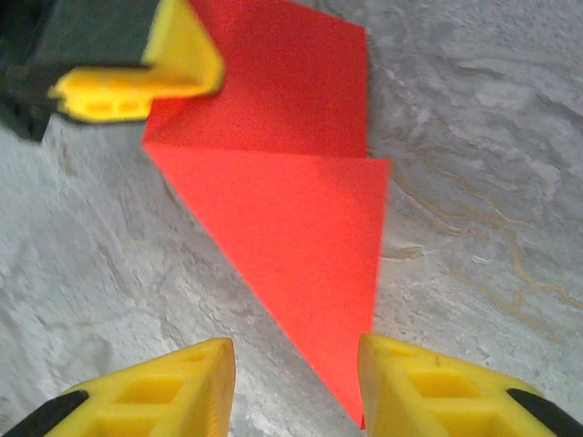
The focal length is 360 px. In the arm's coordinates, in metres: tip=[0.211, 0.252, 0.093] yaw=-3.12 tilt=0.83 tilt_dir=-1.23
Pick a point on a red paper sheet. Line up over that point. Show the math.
Red paper sheet: at (264, 159)
Spot straight below the gripper: (342, 348)
Gap right in the image ≈ -0.023 m
Gap up in the image ≈ 0.078 m
Image right, in the arm's axes = (cos(yaw), sin(yaw)) = (cos(-3.12), sin(-3.12)) = (-1.000, -0.022)
Image up, in the arm's axes = (-sin(yaw), cos(yaw)) = (0.022, -1.000)
Move = gap right × image right + gap up × image up = -0.023 × (-1.000, -0.022) + 0.078 × (0.022, -1.000) = (0.025, -0.077) m
Goal = tip + move = (0.211, 0.252) + (0.025, -0.077) = (0.236, 0.175) m
Distance to move = √(0.025² + (-0.077)²) = 0.081 m
Lined up before moving (within 0.02 m)? 0.081 ≥ 0.02, so no
